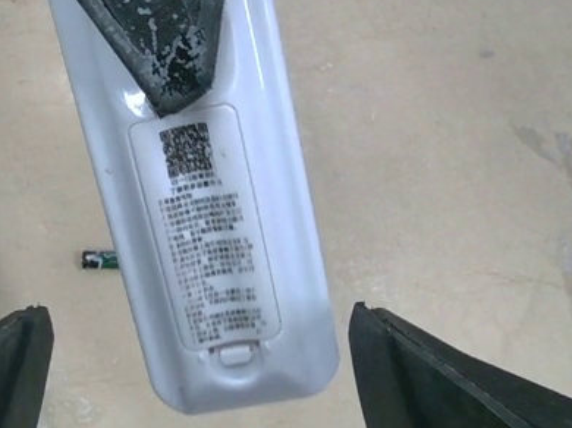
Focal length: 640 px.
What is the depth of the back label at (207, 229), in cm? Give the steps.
Physical size ≈ 2.4 cm
Opposite edges: (155, 241), (259, 218)
Apparent size = sqrt((259 - 155)^2 + (241 - 218)^2) = 107 px
Distance from the camera = focal length * physical size / apparent size = 640 * 2.4 / 107 = 14.4 cm
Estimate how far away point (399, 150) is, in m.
0.397
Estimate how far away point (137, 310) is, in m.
0.152
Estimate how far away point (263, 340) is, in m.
0.146
